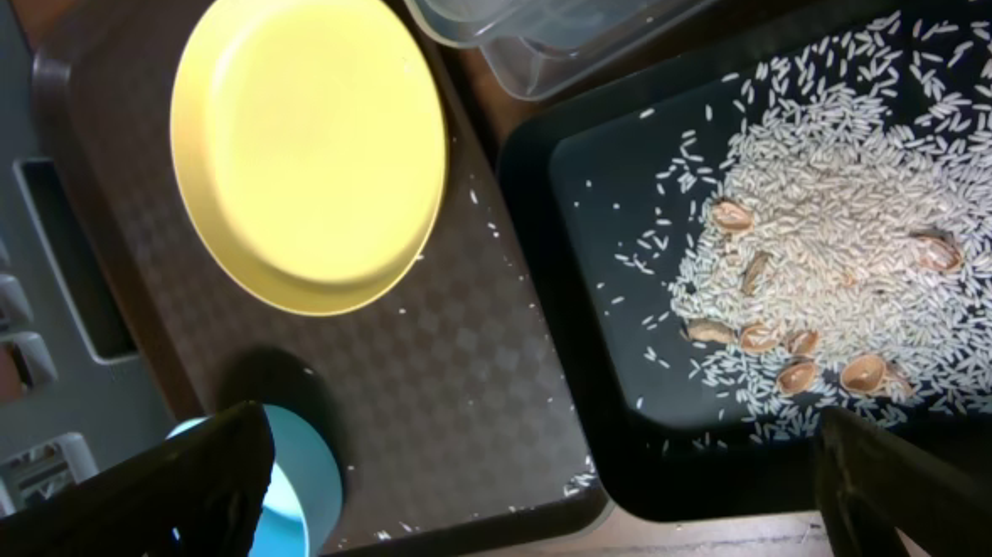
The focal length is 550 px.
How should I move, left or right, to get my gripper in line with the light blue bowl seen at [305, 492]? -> left
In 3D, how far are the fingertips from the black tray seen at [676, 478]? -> 7.8 inches
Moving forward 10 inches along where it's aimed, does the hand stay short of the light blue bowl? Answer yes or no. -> no
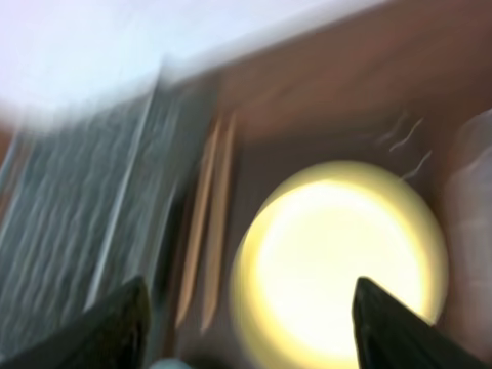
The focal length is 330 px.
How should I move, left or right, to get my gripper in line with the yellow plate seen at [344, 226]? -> right
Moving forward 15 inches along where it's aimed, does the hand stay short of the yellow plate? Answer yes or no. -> no
